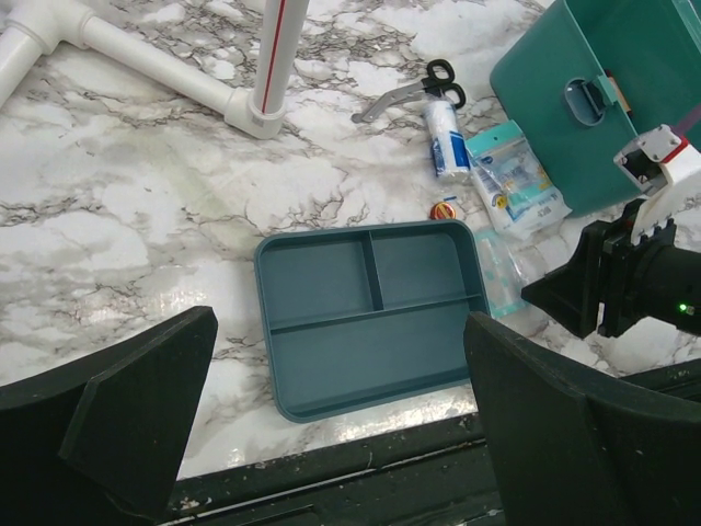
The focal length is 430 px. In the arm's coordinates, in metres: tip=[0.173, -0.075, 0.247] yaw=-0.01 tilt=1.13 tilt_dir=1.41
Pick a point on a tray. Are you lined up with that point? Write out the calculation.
Tray: pixel (366, 306)
Spot straight below the gripper: (264, 350)
Gap right in the image ≈ 0.096 m
Gap up in the image ≈ 0.044 m
Image right, in the arm's axes = (cos(yaw), sin(yaw)) = (cos(-0.01), sin(-0.01)) = (1.000, -0.010)
Image up, in the arm's axes = (-sin(yaw), cos(yaw)) = (0.010, 1.000)
Move = gap right × image right + gap up × image up = 0.096 × (1.000, -0.010) + 0.044 × (0.010, 1.000) = (0.096, 0.043) m
New position = tip + move = (0.173, -0.075) + (0.096, 0.043) = (0.269, -0.032) m
Length of the move = √(0.096² + 0.043²) = 0.105 m
Lined up (within 0.02 m)? 0.105 ≥ 0.02, so no
